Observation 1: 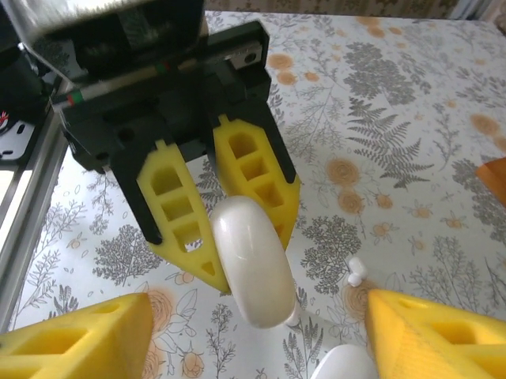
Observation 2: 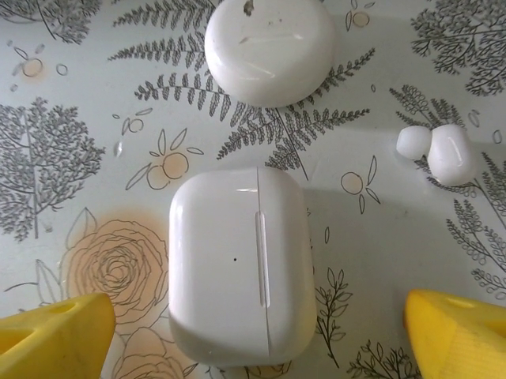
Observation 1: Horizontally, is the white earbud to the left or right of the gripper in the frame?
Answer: Right
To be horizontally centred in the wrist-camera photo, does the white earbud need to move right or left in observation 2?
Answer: Left
